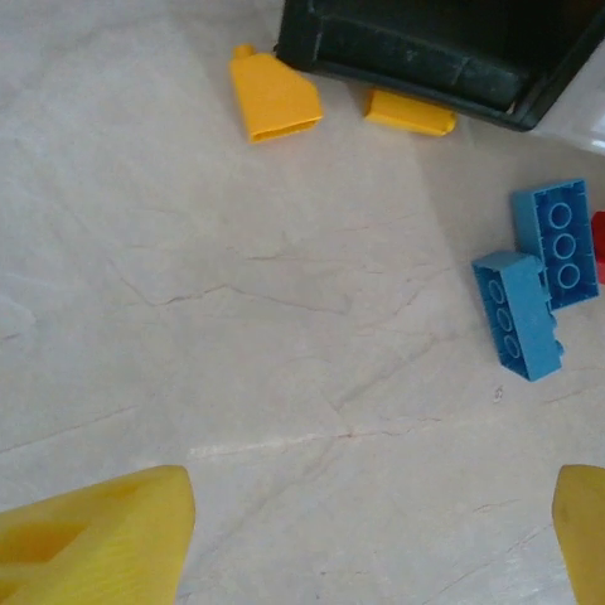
> Would the blue legos survive a crop that discards everything to the left of the gripper?
yes
> To tow the blue legos toward the nearer side edge of the picture, do you pull it right?
yes
